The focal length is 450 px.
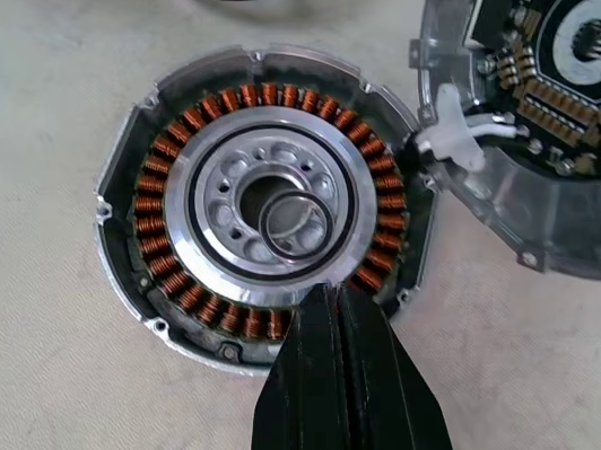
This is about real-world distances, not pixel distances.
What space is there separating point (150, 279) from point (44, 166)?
0.198ft

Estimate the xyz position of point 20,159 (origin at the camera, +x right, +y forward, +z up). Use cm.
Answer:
(-9.1, 14.2, 2.1)

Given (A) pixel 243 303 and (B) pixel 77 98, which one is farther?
(B) pixel 77 98

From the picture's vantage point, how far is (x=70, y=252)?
0.135 m

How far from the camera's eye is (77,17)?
6.24 inches

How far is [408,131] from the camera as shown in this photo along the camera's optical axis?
5.13 inches

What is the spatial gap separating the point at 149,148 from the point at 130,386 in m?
0.069

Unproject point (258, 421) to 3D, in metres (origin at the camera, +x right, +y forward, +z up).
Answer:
(-0.006, 0.065, -0.029)

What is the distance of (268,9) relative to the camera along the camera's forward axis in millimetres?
167

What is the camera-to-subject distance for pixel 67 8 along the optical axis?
6.26 inches

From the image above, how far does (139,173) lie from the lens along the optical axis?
0.126 m

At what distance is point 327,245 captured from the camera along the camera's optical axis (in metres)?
0.120

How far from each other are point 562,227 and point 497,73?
0.128ft

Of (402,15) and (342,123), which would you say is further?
(402,15)

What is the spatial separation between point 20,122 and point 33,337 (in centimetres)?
7.1

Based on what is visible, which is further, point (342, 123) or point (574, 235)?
point (342, 123)

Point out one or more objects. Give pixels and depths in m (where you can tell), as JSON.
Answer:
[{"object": "motor housing", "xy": [267, 204], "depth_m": 0.122}, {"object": "tiny thin ring", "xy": [296, 223]}]

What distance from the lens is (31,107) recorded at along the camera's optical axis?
5.78 inches
